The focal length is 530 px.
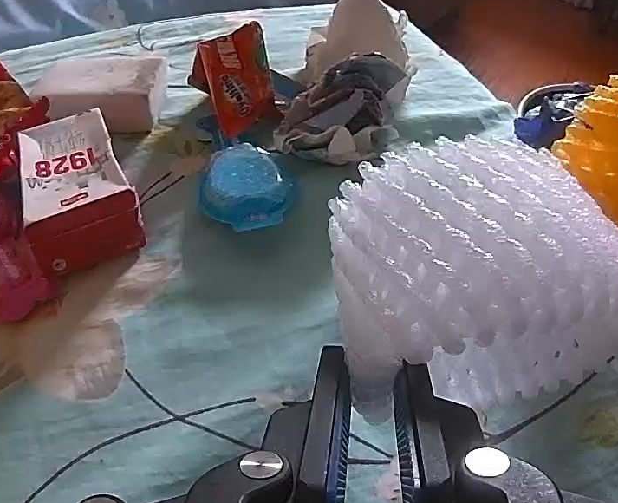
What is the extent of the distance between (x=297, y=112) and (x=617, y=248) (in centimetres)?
17.9

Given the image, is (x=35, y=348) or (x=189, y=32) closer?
(x=35, y=348)

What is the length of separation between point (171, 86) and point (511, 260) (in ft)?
0.93

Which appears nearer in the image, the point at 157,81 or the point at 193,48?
the point at 157,81

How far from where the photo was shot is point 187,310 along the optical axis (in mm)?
204

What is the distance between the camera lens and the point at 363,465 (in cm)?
16.0

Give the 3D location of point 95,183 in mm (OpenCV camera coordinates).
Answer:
(-91, -28, 213)

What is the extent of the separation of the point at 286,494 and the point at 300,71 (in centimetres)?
28.2

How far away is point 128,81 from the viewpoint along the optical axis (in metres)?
0.28

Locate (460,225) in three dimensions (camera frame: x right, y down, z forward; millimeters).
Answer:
(33, -6, 114)

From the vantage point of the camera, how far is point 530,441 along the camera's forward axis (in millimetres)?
162

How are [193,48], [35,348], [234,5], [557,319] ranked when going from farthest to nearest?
[234,5], [193,48], [35,348], [557,319]

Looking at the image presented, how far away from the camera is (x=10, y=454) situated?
0.16 meters

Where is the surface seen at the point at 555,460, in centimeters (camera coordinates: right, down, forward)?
(8.0, 7.1, 15.6)

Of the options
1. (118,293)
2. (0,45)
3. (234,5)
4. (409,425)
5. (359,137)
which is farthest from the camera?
(234,5)

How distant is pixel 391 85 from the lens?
256 mm

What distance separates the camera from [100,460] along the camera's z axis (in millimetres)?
159

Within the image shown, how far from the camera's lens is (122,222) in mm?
212

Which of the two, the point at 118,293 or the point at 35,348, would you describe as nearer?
the point at 35,348

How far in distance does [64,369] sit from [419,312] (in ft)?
0.47

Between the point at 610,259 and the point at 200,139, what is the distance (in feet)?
0.75

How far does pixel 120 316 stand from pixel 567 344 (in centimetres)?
16.1

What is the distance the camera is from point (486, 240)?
0.11 meters
